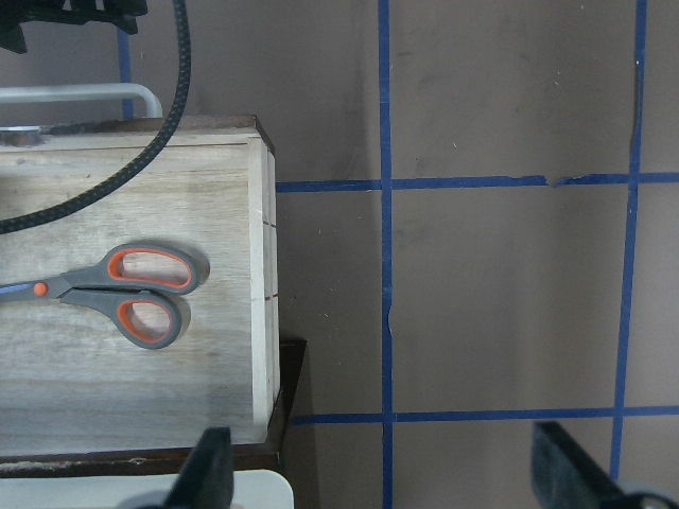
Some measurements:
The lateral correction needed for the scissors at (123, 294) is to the left.
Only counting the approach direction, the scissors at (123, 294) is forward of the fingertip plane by 0.204 m.
